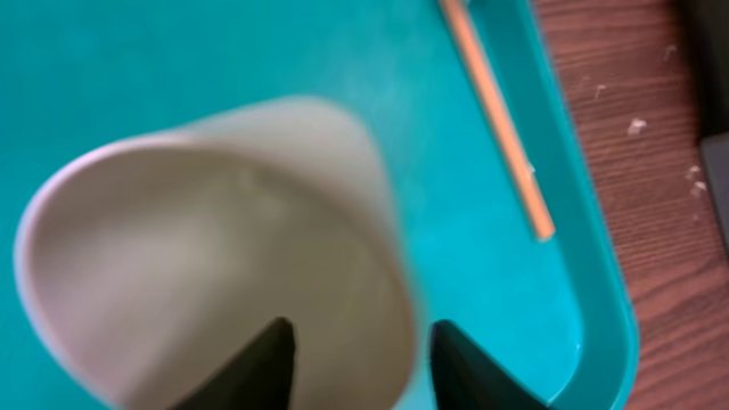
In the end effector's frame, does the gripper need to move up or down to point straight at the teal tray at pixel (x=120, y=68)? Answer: up
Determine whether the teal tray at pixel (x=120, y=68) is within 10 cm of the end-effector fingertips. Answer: no
